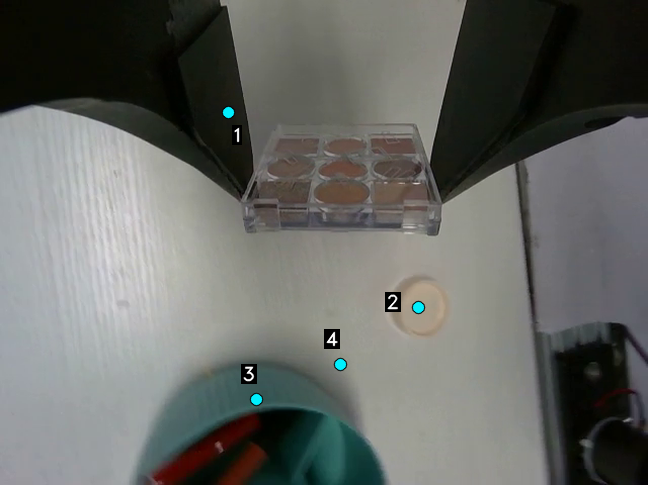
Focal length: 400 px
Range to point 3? 21.7cm
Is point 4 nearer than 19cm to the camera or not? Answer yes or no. no
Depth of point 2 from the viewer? 33.4cm
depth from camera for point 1 11.1cm
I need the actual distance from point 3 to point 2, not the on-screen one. 16.8cm
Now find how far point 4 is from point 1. 25.8cm
